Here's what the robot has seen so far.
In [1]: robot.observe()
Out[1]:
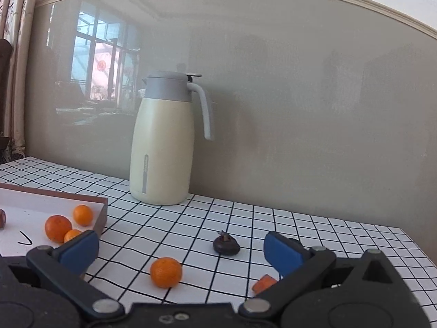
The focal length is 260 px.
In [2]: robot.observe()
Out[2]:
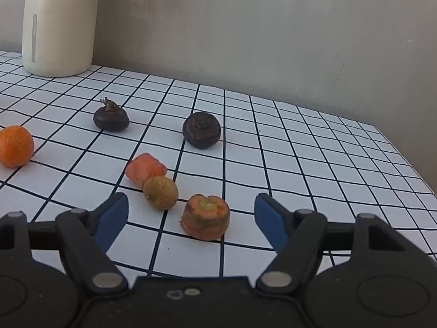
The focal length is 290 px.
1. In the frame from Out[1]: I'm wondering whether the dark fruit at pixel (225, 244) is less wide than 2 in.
yes
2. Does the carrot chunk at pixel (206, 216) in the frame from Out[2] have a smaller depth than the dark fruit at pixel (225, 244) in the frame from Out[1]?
yes
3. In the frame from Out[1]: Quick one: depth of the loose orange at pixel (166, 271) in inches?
11.3 in
